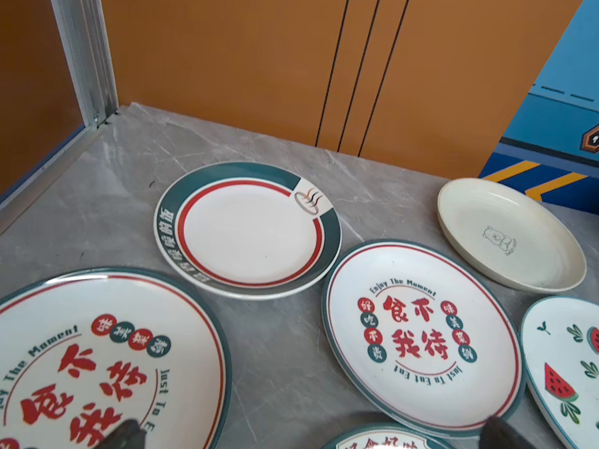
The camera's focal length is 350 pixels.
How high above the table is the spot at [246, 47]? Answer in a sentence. It's 10.6 cm up.
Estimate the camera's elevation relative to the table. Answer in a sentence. The camera is at 28.4 cm.
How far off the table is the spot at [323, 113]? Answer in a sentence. Its height is 4.5 cm.
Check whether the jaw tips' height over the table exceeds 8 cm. Yes.
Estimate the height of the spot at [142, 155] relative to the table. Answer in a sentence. Its height is 0.0 cm.
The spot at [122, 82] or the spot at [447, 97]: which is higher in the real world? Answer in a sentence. It's the spot at [447, 97].
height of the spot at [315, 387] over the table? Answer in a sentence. It's 0.0 cm up.
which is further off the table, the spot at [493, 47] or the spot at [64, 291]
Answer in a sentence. It's the spot at [493, 47].
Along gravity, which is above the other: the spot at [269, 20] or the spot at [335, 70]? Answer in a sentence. The spot at [269, 20] is higher.
